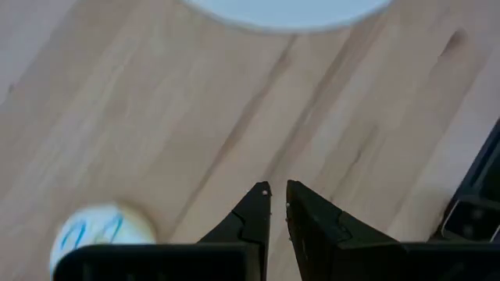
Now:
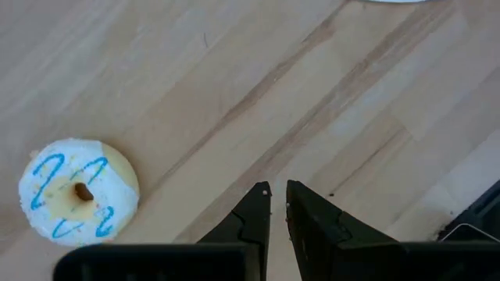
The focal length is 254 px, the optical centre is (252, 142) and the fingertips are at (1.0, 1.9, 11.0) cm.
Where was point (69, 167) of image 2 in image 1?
[91, 231]
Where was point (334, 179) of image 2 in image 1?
[330, 184]
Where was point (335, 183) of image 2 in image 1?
[332, 188]
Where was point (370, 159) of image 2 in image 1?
[357, 160]
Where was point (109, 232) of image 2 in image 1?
out of view
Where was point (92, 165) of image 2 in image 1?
[111, 224]
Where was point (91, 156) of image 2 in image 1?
[109, 217]
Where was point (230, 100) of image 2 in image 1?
[218, 142]
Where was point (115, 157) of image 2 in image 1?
[129, 214]
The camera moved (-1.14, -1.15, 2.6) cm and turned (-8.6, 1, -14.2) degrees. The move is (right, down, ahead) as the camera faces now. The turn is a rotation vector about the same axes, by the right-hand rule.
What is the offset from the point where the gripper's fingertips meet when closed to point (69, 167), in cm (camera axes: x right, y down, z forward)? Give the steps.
Same point in image 1: (91, 231)
Lens distortion: small
Without the rotation = (91, 231) rotated by (8.6, -1, 14.2) degrees = (77, 150)
Disparity in y = 150 − 167 = -17 px
Pixels from centre = 150 − 142 = 8 px
Depth = (focal length × move down − pixels from centre × move ahead) ÷ disparity = (254 × (-1.15) − 8 × 2.6) ÷ (-17) = (-292.1 − 20.8) ÷ (-17) = -312.9 ÷ (-17) = 18.4 cm
Right of the camera = (x − centre x) × depth ÷ focal length = (69 − 252) × 18.4 ÷ 254 = -13.3 cm
Down from the camera = (y − centre y) × depth ÷ focal length = (167 − 142) × 18.4 ÷ 254 = 1.8 cm
Offset = (right, down, depth) − fingertips = (-13.3, 1.8, 18.4) − (1.0, 1.9, 11.0) = (-14.3, -0.1, 7.4) cm
Between the fingers? no
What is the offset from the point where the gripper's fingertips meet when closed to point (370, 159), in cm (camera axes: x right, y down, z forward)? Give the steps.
Same point in image 1: (357, 160)
Lens distortion: small
Without the rotation = (357, 160) rotated by (8.6, -1, 14.2) degrees = (348, 147)
Disparity in x = 348 − 370 = -22 px
Pixels from centre = 348 − 252 = 96 px
Depth = (focal length × move right − pixels from centre × move ahead) ÷ disparity = (254 × (-1.14) − 96 × 2.6) ÷ (-22) = (-289.56 − 249.6) ÷ (-22) = -539.16 ÷ (-22) = 24.5 cm
Right of the camera = (x − centre x) × depth ÷ focal length = (370 − 252) × 24.5 ÷ 254 = 11.4 cm
Down from the camera = (y − centre y) × depth ÷ focal length = (159 − 142) × 24.5 ÷ 254 = 1.6 cm
Offset = (right, down, depth) − fingertips = (11.4, 1.6, 24.5) − (1.0, 1.9, 11.0) = (10.4, -0.3, 13.5) cm
Between the fingers? no
